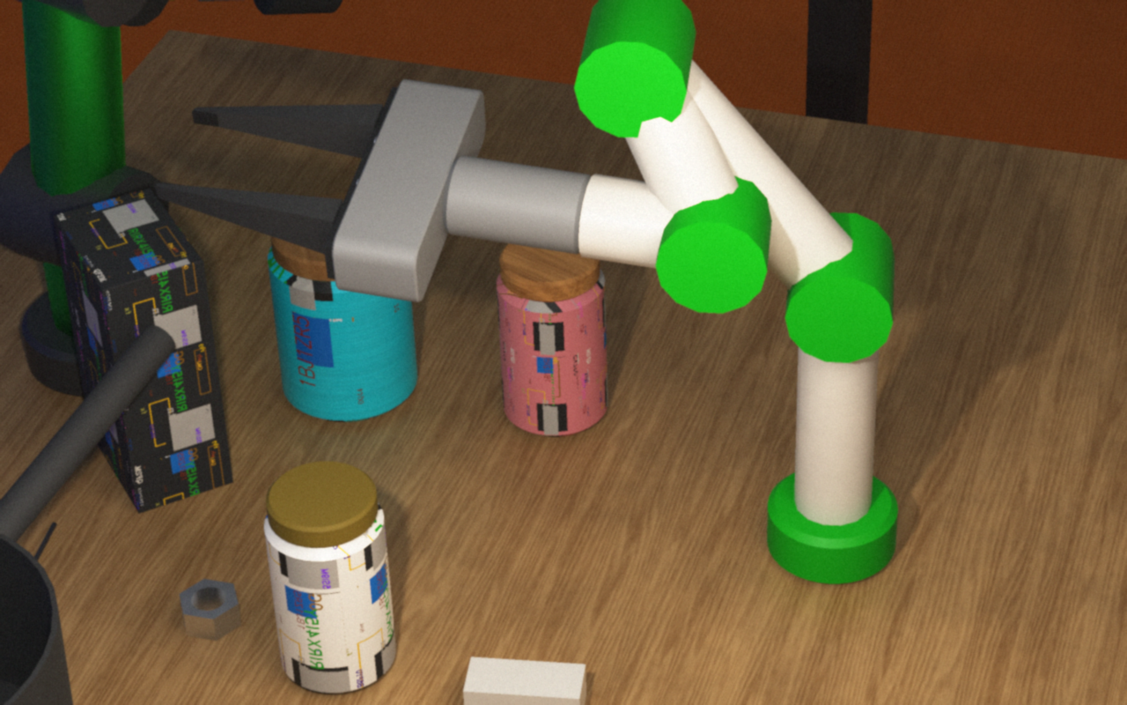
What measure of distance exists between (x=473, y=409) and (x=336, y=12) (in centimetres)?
220.2

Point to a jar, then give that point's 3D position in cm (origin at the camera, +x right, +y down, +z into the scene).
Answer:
(329, 576), at (-12.7, 12.2, 144.0)

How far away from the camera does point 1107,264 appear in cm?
181.7

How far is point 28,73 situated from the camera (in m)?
1.640

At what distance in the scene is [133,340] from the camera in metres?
1.562

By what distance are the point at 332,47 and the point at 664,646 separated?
2.339 m

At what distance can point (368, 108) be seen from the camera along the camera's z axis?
147.5 centimetres

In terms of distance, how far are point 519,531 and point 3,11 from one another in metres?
2.464

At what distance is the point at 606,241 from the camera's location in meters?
1.412

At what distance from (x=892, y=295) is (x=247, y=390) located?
0.476 metres

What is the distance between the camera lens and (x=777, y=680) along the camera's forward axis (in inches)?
58.90

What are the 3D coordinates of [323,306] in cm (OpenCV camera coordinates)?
(-14.9, -2.9, 164.1)

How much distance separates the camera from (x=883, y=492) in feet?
5.160

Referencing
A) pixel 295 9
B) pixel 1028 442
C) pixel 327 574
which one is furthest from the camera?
pixel 295 9

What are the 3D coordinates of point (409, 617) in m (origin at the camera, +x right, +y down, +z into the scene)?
(-0.090, 0.155, 1.549)

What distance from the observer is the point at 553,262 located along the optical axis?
162.7 centimetres

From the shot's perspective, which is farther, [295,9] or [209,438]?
[295,9]
